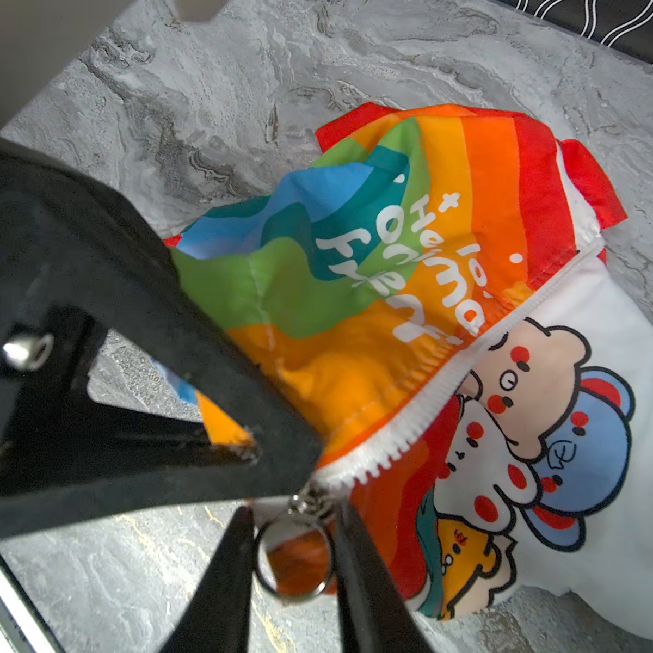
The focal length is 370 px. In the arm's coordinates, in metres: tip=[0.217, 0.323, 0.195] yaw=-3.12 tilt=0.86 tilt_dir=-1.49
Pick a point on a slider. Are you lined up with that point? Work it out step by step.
Slider: pixel (309, 501)
Going straight down, the gripper lands at: (290, 525)
Error right in the picture: about 0.005 m
Error up in the picture: about 0.006 m
Picture right, in the arm's axes = (cos(yaw), sin(yaw)) = (cos(-3.12), sin(-3.12)) = (-1.000, -0.022)
Picture up, in the arm's axes = (-sin(yaw), cos(yaw)) = (0.022, -1.000)
Move = error right * picture right + error up * picture up = 0.005 * (-1.000, -0.022) + 0.006 * (0.022, -1.000) = (-0.005, -0.006) m
Target = tip + move = (0.217, 0.323) + (-0.005, -0.006) = (0.212, 0.317) m
Distance to move = sqrt((-0.005)^2 + (-0.006)^2) = 0.008 m
Lined up (within 0.02 m)? 0.008 < 0.02, so yes
